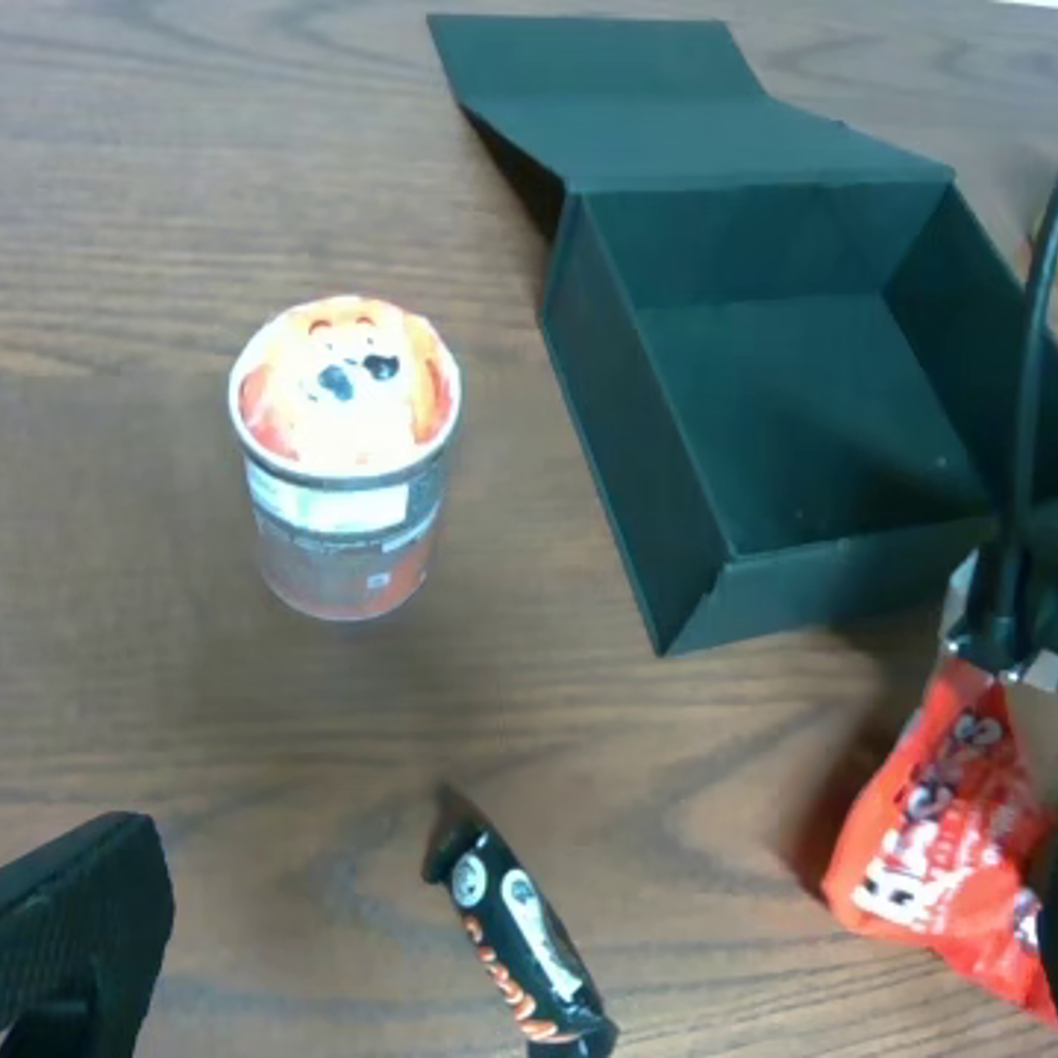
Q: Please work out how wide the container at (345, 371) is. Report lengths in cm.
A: roughly 6.0 centimetres
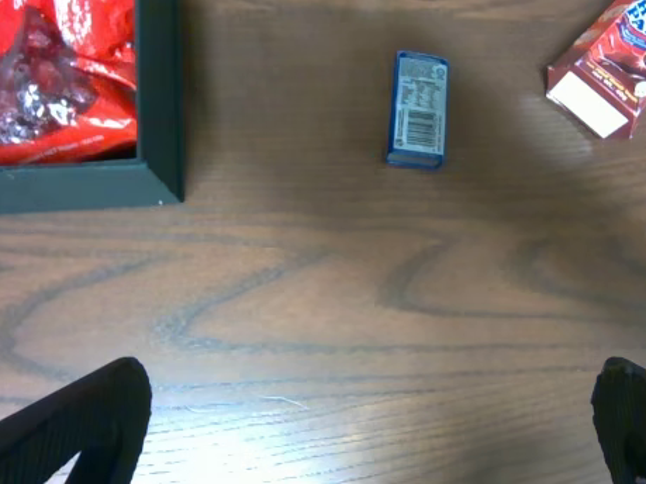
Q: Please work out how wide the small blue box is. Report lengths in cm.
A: roughly 3.8 centimetres
